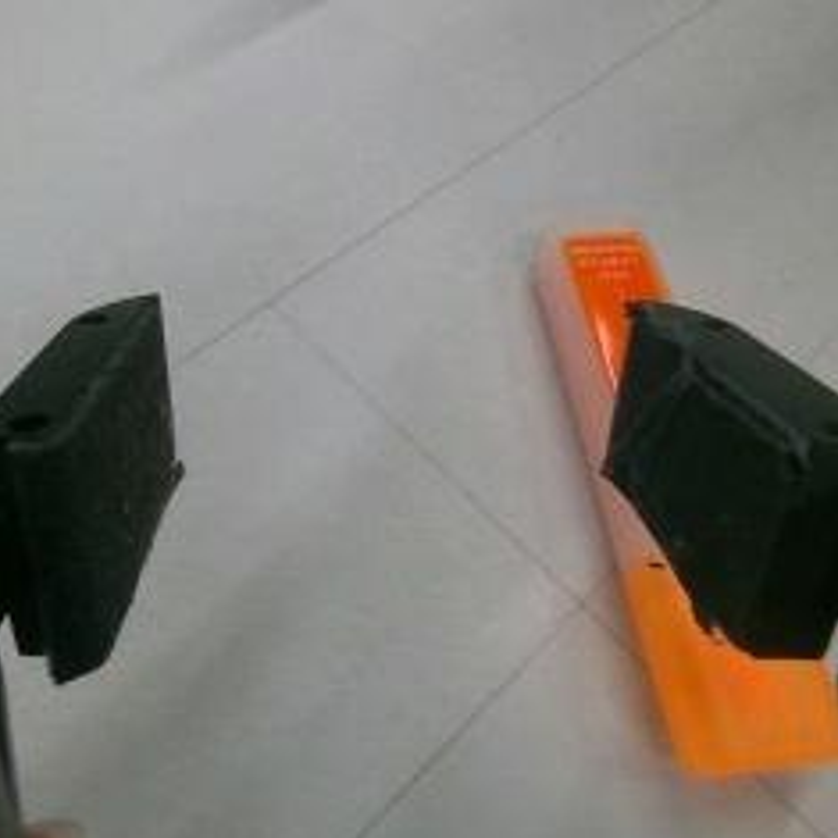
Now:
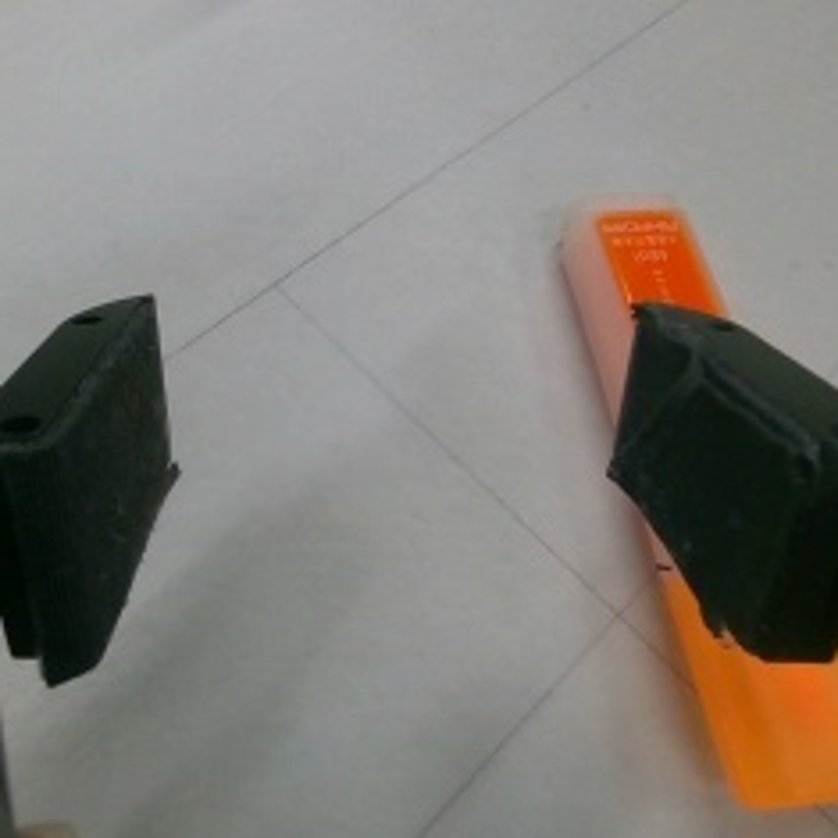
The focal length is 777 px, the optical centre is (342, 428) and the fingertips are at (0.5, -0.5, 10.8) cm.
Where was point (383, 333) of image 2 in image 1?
[368, 347]
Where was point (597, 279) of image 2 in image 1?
[565, 297]
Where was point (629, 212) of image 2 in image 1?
[595, 235]
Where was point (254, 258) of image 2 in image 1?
[251, 278]
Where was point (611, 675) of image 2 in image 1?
[573, 658]
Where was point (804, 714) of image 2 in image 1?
[740, 686]
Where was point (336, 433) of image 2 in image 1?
[325, 438]
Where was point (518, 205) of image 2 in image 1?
[496, 229]
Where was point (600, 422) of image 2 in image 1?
[568, 429]
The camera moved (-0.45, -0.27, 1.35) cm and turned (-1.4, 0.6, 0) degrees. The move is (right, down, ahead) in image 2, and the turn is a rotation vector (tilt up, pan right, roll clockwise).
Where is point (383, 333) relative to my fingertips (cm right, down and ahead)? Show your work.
Match in image 1: (368, 347)
Lens distortion: small
With the camera's turn undone = (368, 347) rotated by (1.4, -0.6, 0) degrees = (360, 328)
Shift in x = 360 - 383 = -23 px
Pixels from centre = 360 - 342 = 18 px
Depth = (focal length * move right - pixels from centre * move ahead) / shift = (777 * (-0.45) - 18 * 1.35) / (-23) = (-349.65 - 24.3) / (-23) = -373.95 / (-23) = 16.3 cm
Right of the camera = (x - centre x) * depth / focal length = (383 - 342) * 16.3 / 777 = 0.9 cm
Down from the camera = (y - centre y) * depth / focal length = (333 - 428) * 16.3 / 777 = -2.0 cm
From the fingertips = (right, down, depth) - fingertips = (0.9, -2.0, 16.3) - (0.5, -0.5, 10.8) = (0.4, -1.5, 5.5) cm
Would closing now pinch that exact spot? no
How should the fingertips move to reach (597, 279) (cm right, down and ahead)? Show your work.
Match in image 1: (565, 297)
Lens distortion: small
With the camera's turn undone = (565, 297) rotated by (1.4, -0.6, 0) degrees = (557, 278)
Shift in x = 557 - 597 = -40 px
Pixels from centre = 557 - 342 = 215 px
Depth = (focal length * move right - pixels from centre * move ahead) / shift = (777 * (-0.45) - 215 * 1.35) / (-40) = (-349.65 - 290.25) / (-40) = -639.9 / (-40) = 16.0 cm
Right of the camera = (x - centre x) * depth / focal length = (597 - 342) * 16.0 / 777 = 5.3 cm
Down from the camera = (y - centre y) * depth / focal length = (279 - 428) * 16.0 / 777 = -3.1 cm
From the fingertips = (right, down, depth) - fingertips = (5.3, -3.1, 16.0) - (0.5, -0.5, 10.8) = (4.8, -2.6, 5.2) cm
Would closing now pinch that exact spot? no
